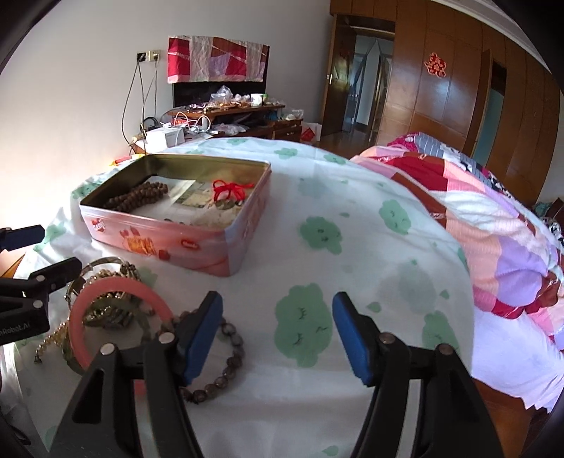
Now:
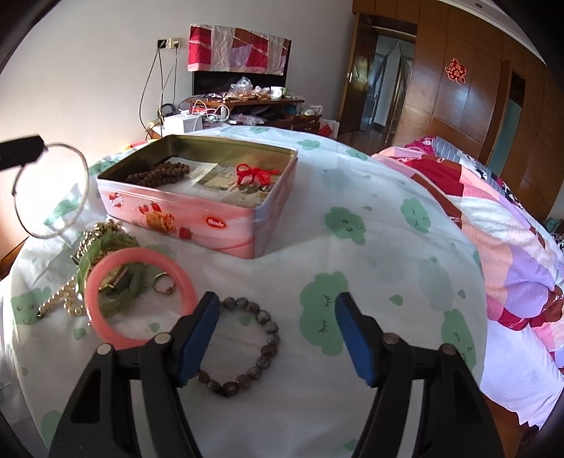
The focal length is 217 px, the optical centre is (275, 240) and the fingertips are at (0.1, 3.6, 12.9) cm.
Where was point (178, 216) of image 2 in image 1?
[156, 239]
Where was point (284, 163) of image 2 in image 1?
[258, 177]
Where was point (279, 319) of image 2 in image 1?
[253, 334]
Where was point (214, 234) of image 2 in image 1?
[189, 255]
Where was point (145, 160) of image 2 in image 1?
[125, 181]
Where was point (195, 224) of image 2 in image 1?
[172, 247]
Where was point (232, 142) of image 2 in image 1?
[207, 159]
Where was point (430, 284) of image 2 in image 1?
[410, 287]
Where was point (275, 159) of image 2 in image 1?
[249, 173]
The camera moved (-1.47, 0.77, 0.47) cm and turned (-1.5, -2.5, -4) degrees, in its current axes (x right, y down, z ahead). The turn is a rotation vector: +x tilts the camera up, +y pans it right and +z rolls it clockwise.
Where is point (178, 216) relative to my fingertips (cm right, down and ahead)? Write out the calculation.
In image 1: (156, 239)
Lens distortion: too large to triangulate
Estimated depth: about 16.0 cm
Right of the camera: about -7.8 cm
Down from the camera: about -1.9 cm
Offset = (right, down, depth) - fingertips = (-7.8, -1.9, 16.0) - (0.1, 3.6, 12.9) = (-7.9, -5.5, 3.1) cm
Is that point where the fingertips would close? no
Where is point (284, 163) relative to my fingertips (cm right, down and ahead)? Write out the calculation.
In image 1: (258, 177)
Lens distortion: too large to triangulate
Estimated depth: about 26.0 cm
Right of the camera: about 1.2 cm
Down from the camera: about -9.7 cm
Offset = (right, down, depth) - fingertips = (1.2, -9.7, 26.0) - (0.1, 3.6, 12.9) = (1.1, -13.3, 13.1) cm
Is that point where the fingertips would close? no
